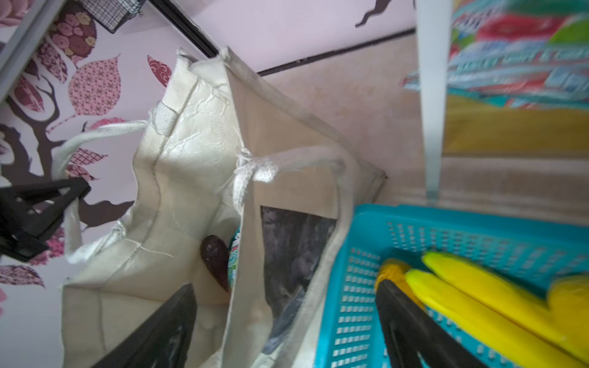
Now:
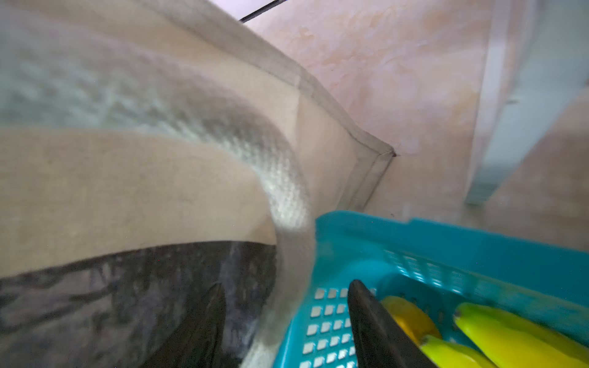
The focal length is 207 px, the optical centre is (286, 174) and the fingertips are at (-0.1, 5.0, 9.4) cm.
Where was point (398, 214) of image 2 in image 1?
[391, 204]
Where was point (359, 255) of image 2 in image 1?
[371, 229]
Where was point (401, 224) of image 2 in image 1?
[395, 206]
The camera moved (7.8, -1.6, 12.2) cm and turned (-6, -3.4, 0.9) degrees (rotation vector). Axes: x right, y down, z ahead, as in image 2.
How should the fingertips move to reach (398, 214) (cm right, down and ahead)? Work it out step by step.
In image 1: (391, 204)
Lens distortion: small, but non-square pixels can throw off triangulation
Depth by eye: about 20.0 cm
Right of the camera: about 10.9 cm
Down from the camera: about 3.6 cm
From the fingertips = (right, down, depth) - fingertips = (10.9, 3.6, 20.0) - (-0.1, 5.0, 9.4) = (11.0, -1.4, 10.6) cm
Would closing now pinch that exact spot? no
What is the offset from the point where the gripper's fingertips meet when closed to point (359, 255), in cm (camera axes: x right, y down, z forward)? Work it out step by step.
In image 1: (371, 229)
Lens distortion: small
Without the rotation = (371, 229) rotated by (6, 3.4, -0.9) degrees = (384, 206)
Disparity in y = 206 - 255 = -49 px
Pixels from centre = 206 - 174 = 32 px
Depth = (focal length * move down - pixels from centre * move ahead) / disparity = (207 * (-1.6) - 32 * 12.2) / (-49) = (-331.2 - 390.4) / (-49) = -721.6 / (-49) = 14.7 cm
Right of the camera: about 5.2 cm
Down from the camera: about 5.4 cm
From the fingertips = (right, down, depth) - fingertips = (5.2, 5.4, 14.7) - (-0.1, 5.0, 9.4) = (5.3, 0.4, 5.3) cm
Would closing now pinch that exact spot? no
